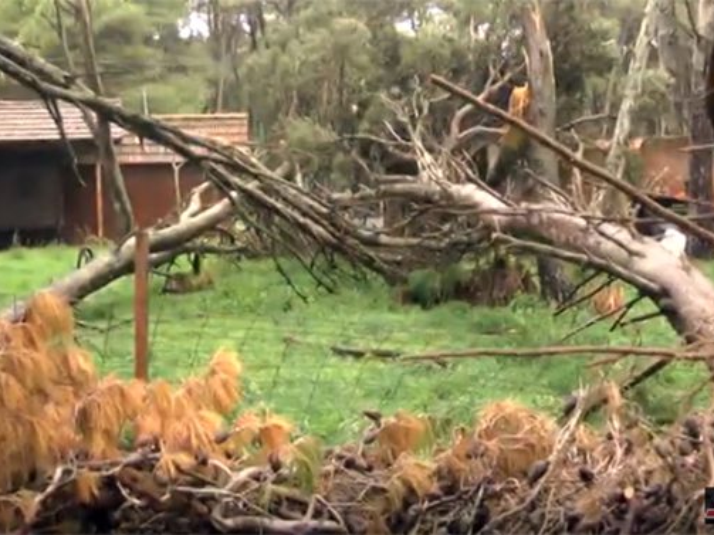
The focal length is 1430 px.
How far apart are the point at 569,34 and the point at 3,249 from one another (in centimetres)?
906

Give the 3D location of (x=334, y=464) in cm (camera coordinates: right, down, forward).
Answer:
(-7, 64, 467)

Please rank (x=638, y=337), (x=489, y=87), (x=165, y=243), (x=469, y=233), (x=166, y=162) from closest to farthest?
(x=638, y=337), (x=469, y=233), (x=165, y=243), (x=489, y=87), (x=166, y=162)

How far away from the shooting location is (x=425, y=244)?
20.7ft

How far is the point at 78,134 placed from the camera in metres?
17.7

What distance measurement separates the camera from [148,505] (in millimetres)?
4602

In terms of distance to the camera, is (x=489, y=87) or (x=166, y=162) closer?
(x=489, y=87)

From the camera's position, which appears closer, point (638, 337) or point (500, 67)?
point (638, 337)

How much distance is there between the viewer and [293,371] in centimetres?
811

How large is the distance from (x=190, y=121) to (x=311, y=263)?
9351 millimetres

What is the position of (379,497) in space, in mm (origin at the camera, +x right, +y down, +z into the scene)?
(72, 724, 4503)

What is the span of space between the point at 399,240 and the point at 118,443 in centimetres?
156

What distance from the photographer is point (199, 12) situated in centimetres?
2482

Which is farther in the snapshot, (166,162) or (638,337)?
(166,162)

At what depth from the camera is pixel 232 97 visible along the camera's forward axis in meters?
22.4

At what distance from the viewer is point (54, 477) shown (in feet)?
15.0

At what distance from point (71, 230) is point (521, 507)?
17.5 meters

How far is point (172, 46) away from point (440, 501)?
840 inches

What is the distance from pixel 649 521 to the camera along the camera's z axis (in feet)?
12.4

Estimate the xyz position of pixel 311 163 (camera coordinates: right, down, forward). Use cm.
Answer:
(-38, -86, 1191)

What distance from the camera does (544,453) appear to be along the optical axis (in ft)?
14.3

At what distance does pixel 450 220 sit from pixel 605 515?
5.59m

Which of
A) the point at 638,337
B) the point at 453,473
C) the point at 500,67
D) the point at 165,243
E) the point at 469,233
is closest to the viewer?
the point at 453,473
